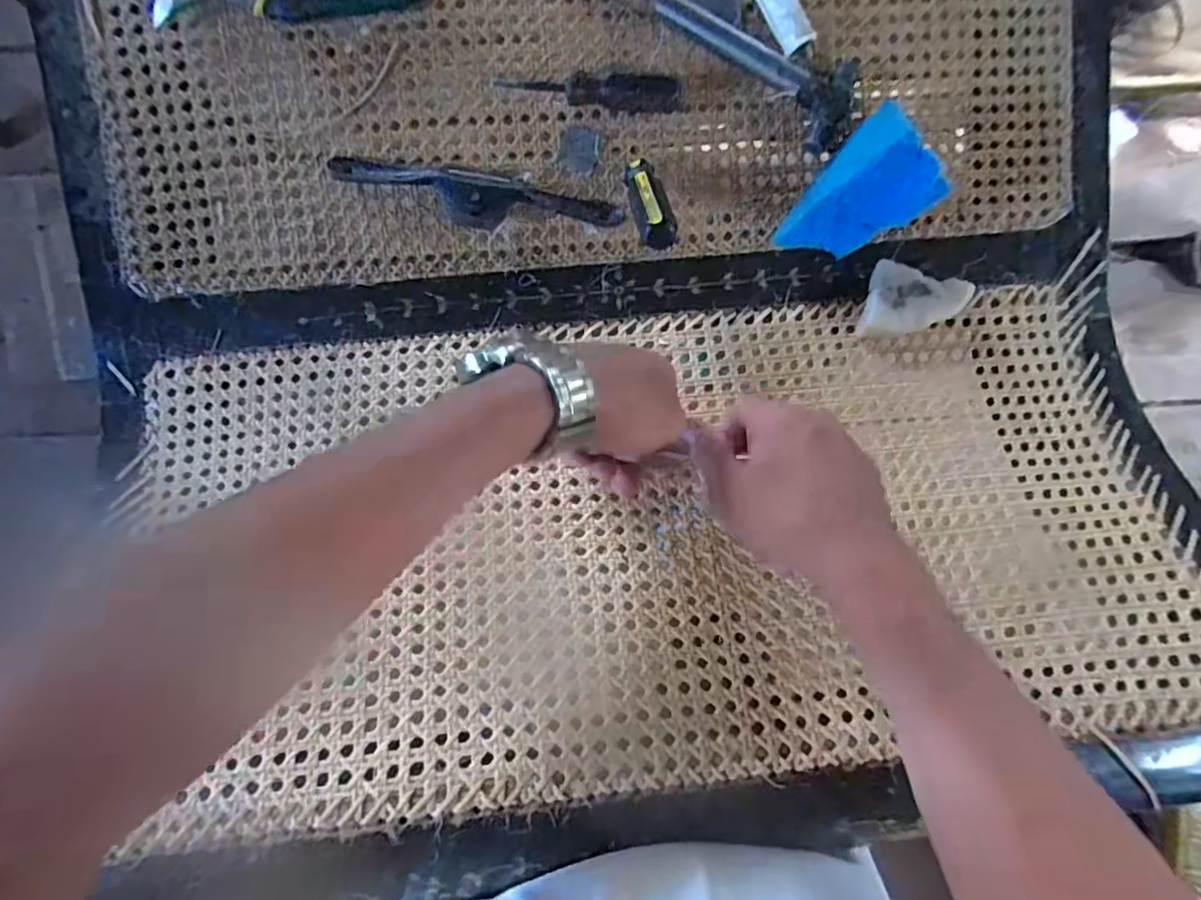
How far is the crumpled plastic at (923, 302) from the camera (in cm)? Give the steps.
Edges: (866, 298), (973, 298)
Physical size parallel to the image plane ≈ 7.9 cm
Size in the image = 973 − 866 = 107 px
Focal length ≈ 590 px
Distance = focal length × physical size ÷ size in the image = 590 × 7.9 ÷ 107 = 43.6 cm
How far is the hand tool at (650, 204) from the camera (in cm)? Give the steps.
Edges: (633, 160), (665, 249)
Physical size parallel to the image plane ≈ 6.3 cm
Size in the image = √((665 − 633)² + (249 − 160)²) = 95 px
Distance = focal length × physical size ÷ size in the image = 590 × 6.3 ÷ 95 = 39.1 cm
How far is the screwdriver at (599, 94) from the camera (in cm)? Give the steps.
Edges: (496, 86), (682, 89)
Physical size parallel to the image plane ≈ 12.9 cm
Size in the image = √((682 − 496)² + (89 − 86)²) = 186 px
Distance = focal length × physical size ÷ size in the image = 590 × 12.9 ÷ 186 = 40.9 cm
